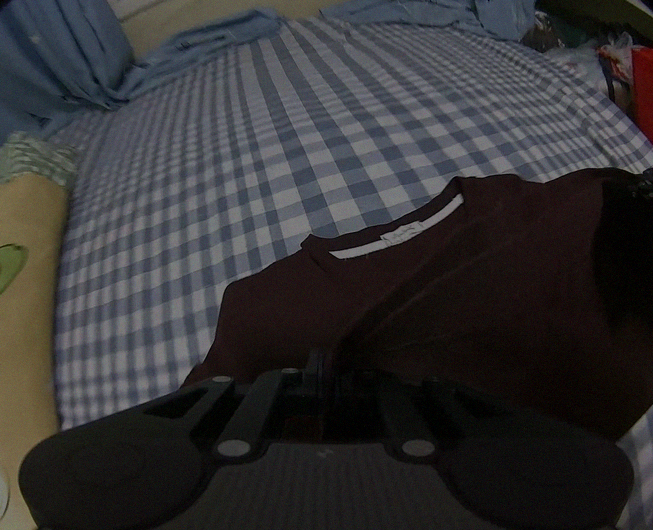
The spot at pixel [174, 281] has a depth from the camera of 36 cm.
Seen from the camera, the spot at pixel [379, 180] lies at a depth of 40 cm.
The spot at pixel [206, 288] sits 35 cm from the camera.
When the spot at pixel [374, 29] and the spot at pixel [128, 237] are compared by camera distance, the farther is the spot at pixel [374, 29].
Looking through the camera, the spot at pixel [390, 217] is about 36 cm away.
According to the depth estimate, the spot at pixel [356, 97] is 51 cm from the camera.
